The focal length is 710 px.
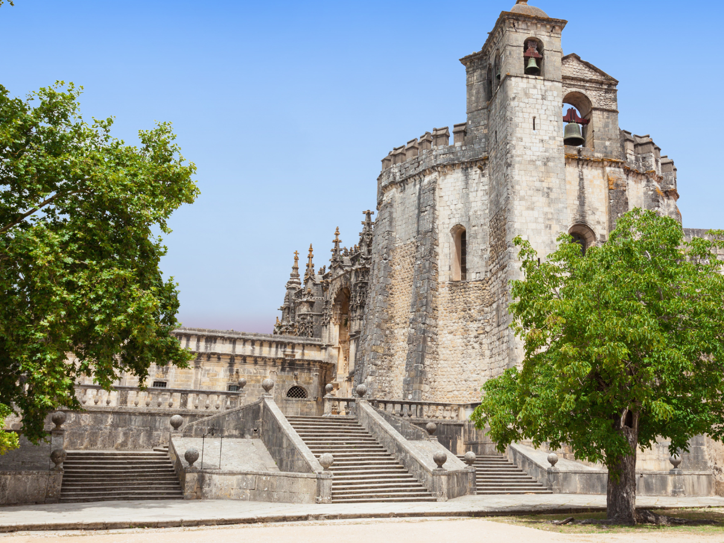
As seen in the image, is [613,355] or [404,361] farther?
[404,361]

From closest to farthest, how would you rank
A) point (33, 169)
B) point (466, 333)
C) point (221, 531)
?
point (221, 531) < point (33, 169) < point (466, 333)

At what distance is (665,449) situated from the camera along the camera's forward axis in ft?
70.8

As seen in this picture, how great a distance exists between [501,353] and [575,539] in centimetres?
1519

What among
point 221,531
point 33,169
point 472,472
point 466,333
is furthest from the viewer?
point 466,333

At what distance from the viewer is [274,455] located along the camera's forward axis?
17.4 meters

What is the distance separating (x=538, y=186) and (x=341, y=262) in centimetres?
1441

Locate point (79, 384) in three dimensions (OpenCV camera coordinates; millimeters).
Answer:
(-7300, 2929, 19612)

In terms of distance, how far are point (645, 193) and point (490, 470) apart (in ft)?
48.3

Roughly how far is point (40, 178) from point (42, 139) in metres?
1.02

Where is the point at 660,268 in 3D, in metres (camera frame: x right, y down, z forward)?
(5.70, -0.05, 13.08)

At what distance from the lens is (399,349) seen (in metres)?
29.4

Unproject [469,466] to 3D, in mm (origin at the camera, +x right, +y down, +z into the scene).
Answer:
(2733, 4910, 17846)

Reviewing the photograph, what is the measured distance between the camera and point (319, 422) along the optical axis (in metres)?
19.4

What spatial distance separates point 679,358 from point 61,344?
1078cm

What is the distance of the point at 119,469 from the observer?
16889mm

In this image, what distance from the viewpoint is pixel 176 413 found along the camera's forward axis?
2028 cm

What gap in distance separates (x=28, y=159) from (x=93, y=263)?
7.18 ft

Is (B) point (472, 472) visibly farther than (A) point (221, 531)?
Yes

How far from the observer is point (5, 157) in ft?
45.1

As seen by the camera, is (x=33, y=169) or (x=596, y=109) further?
(x=596, y=109)

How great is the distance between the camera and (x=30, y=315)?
13098 millimetres

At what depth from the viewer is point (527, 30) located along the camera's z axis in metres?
27.4
